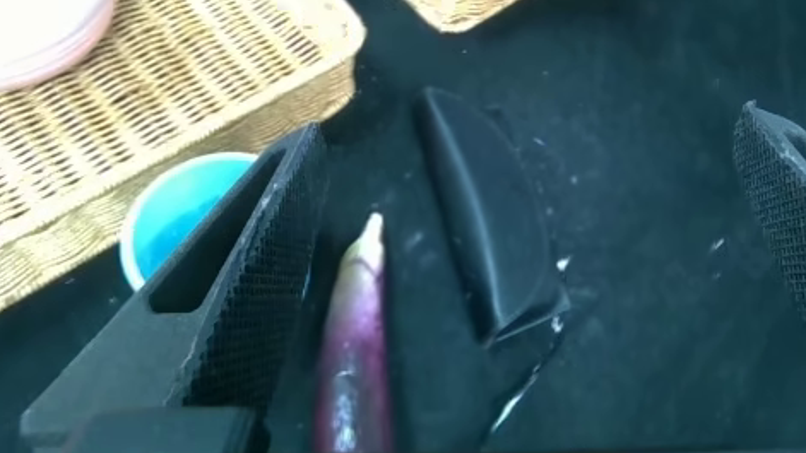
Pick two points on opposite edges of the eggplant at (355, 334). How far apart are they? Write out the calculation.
Physical size ~ 3.2 cm
Edges: (324, 334), (384, 334)
Size in pixels = 384 - 324 = 60 px
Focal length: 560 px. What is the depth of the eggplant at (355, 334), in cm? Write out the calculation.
Depth = focal length * physical size / size in pixels = 560 * 3.2 / 60 = 29.9 cm
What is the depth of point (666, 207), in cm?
44.2
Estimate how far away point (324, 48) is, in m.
0.40
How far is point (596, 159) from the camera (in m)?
0.45
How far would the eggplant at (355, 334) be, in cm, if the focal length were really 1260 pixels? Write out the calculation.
Depth = focal length * physical size / size in pixels = 1260 * 3.2 / 60 = 67.2 cm
